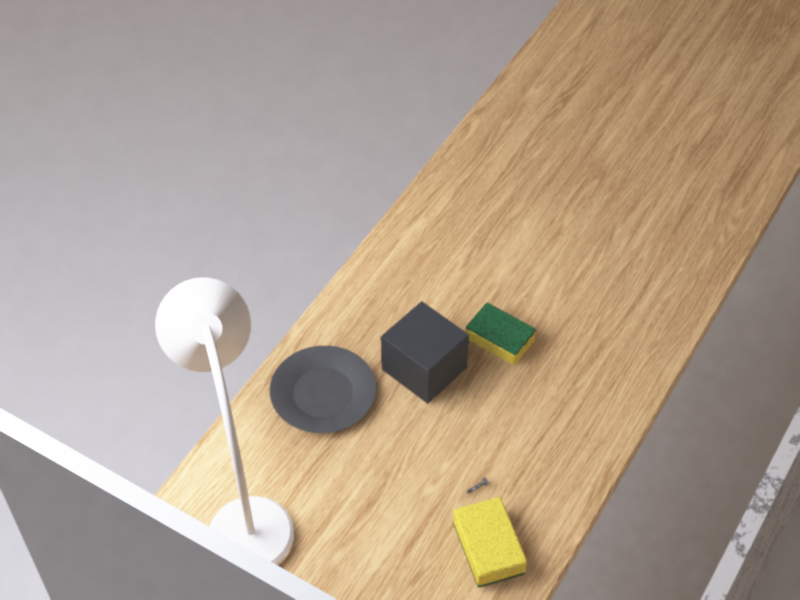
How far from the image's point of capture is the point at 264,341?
123.93 inches

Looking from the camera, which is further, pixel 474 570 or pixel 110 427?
pixel 110 427

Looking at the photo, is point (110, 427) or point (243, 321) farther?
point (110, 427)

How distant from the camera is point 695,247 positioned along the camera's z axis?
2190 mm

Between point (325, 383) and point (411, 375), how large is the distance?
0.133 m

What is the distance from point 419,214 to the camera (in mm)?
2235

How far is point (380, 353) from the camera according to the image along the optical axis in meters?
2.061

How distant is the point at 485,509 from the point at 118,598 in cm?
51.1

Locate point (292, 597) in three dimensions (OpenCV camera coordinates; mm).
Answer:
(-103, 284, 1307)

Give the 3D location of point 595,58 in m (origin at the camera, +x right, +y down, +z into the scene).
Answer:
(0.353, -0.436, 2.468)

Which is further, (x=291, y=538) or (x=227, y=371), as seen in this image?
(x=227, y=371)

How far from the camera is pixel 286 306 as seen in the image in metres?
3.211

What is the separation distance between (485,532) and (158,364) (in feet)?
4.748

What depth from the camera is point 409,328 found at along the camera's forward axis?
1.985 meters

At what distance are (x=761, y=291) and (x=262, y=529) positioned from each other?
1760mm

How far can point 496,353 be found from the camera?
80.77 inches

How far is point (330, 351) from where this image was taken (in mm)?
2048

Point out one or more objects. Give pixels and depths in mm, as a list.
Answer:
- plate (322,389): 2016 mm
